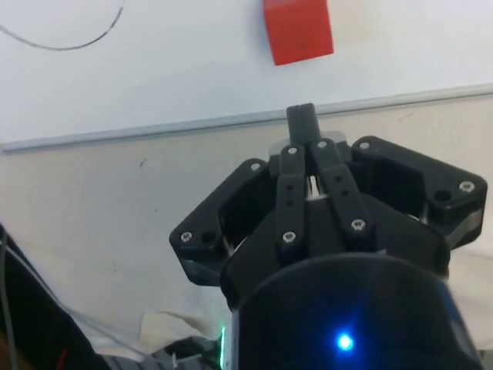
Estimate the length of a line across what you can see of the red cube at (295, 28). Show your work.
Actual span ≈ 4.9 cm
Edge pixels: (267, 33), (329, 24)
Apparent span = √((329 - 267)² + (33 - 24)²) = 63 px
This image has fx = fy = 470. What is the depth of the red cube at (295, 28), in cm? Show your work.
Distance = focal length × actual span / apparent span = 470 × 4.9 / 63 = 36.6 cm
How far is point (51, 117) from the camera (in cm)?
50.7
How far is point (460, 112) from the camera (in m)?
0.477
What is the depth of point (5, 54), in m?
0.460
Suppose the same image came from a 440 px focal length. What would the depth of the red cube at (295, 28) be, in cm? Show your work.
Distance = focal length × actual span / apparent span = 440 × 4.9 / 63 = 34.2 cm
